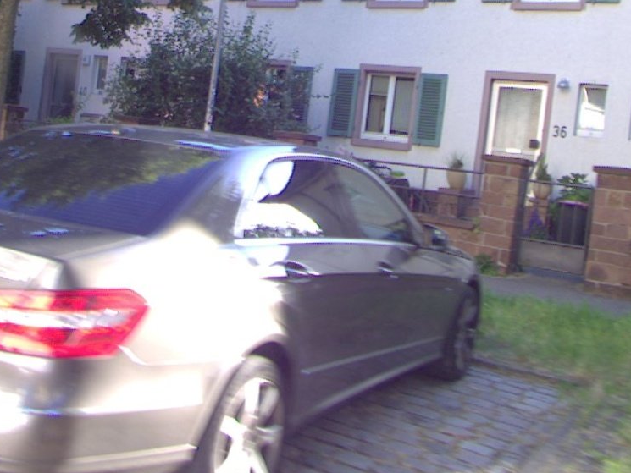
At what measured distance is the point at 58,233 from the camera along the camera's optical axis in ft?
9.27

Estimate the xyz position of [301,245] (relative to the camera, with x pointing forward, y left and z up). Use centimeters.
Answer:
(368, 7, -4)

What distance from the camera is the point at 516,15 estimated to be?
606 inches

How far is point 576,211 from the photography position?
44.1 ft

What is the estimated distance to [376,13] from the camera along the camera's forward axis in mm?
16684

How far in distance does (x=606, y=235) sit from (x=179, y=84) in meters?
8.41

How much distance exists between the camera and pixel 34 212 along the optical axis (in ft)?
10.1

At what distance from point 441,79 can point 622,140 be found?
135 inches

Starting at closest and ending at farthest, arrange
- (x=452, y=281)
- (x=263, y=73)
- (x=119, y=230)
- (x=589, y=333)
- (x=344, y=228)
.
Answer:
(x=119, y=230)
(x=344, y=228)
(x=452, y=281)
(x=589, y=333)
(x=263, y=73)

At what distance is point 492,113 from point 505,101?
329 mm

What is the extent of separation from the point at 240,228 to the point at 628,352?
14.5ft

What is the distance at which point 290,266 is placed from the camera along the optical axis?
3513 millimetres

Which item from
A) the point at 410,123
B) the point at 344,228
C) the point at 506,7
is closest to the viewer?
the point at 344,228

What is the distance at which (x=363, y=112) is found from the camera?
17.0 meters

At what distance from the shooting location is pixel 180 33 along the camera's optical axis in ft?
53.6

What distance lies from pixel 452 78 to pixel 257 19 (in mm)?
4691

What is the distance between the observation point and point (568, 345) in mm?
6804

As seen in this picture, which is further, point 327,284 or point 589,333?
point 589,333

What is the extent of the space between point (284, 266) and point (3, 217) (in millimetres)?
1139

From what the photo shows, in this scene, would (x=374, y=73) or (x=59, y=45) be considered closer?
(x=374, y=73)

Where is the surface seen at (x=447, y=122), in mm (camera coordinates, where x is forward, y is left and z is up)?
(16089, -2511, 2130)

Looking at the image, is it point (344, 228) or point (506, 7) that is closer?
point (344, 228)

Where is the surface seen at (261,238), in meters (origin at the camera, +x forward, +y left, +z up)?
(3.42, 0.22, 0.00)
